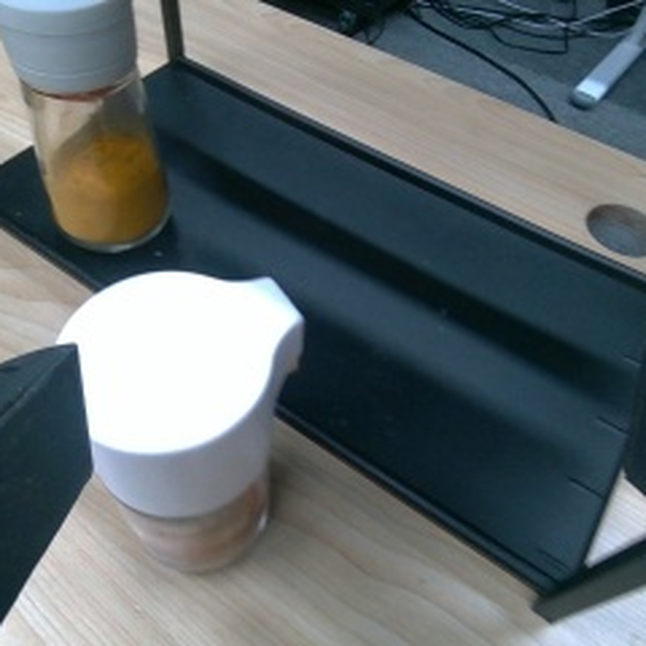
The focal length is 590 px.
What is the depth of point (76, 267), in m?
0.319
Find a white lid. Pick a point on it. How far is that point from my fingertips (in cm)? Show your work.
Where the fingertips would meet: at (344, 357), depth: about 11.2 cm
White lid: at (65, 36), depth: about 23.0 cm
Forward = object depth - fingertip depth = 23.0 - 11.2 = 11.8 cm
Right of the fingertips: about -10.0 cm
Down from the fingertips: about -12.0 cm
Straight-line distance = sqrt(forward^2 + right^2 + down^2) = sqrt(11.8^2 + (-10.0)^2 + (-12.0)^2) = 19.6 cm
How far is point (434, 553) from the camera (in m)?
0.259
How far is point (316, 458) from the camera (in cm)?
28.2
